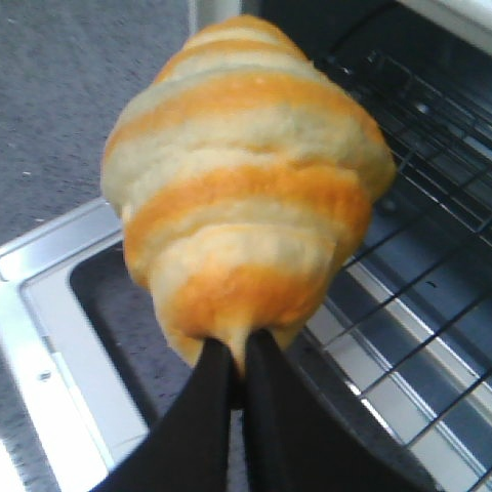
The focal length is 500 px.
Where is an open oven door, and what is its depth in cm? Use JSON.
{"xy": [42, 338], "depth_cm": 25.4}
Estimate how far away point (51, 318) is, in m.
0.260
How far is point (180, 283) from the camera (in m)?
0.109
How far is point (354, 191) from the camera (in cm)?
12.2
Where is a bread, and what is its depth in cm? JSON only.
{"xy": [247, 195], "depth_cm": 11.1}
